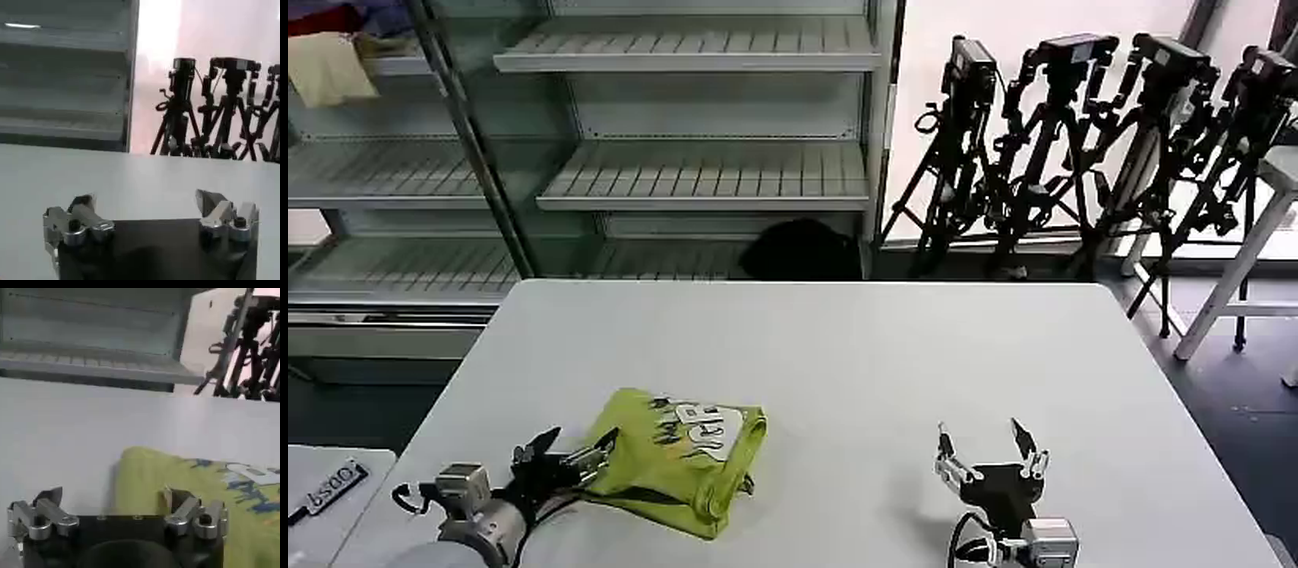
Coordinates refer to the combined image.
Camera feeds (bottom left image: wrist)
Question: For this image, is the camera closer to pixel 65,385 or not, when compared with pixel 186,343?
Answer: yes

Question: Give the 3D distance separating pixel 277,358 and pixel 5,381.
Answer: 121.2 centimetres

Question: Which is closer to where the photo was taken from, pixel 93,306 or pixel 24,350?
Answer: pixel 24,350

Question: How far off is pixel 277,358 from whoever took this picture?
Answer: 126.4 centimetres

Question: how far is it pixel 186,343 to pixel 132,493
Answer: 131.3 centimetres

Question: Please compute the straight-line distance between pixel 93,306 and pixel 24,350.
Answer: 40.0 centimetres

Question: How much distance separates the camera from pixel 132,493?
Answer: 22.7 centimetres

